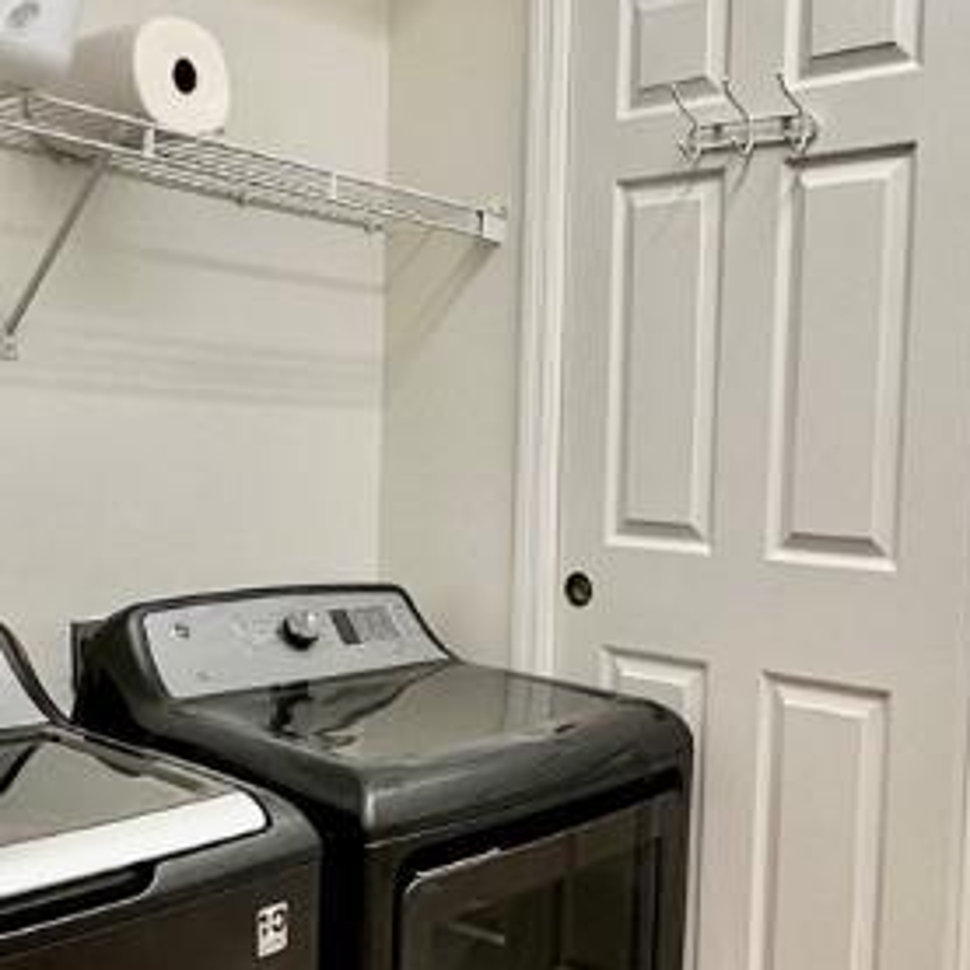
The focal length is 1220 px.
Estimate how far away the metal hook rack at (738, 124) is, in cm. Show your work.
Opposite edges: (678, 123), (817, 116)
Actual size ≈ 20.8 cm
Apparent size = √((817 − 678)² + (123 − 116)²) = 139 px
Distance = focal length × actual size / apparent size = 1220 × 20.8 / 139 = 182.6 cm
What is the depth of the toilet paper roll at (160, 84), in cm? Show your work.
Opposite edges: (66, 77), (231, 77)
Actual size ≈ 21.5 cm
Apparent size = 231 − 66 = 165 px
Distance = focal length × actual size / apparent size = 1220 × 21.5 / 165 = 159.0 cm
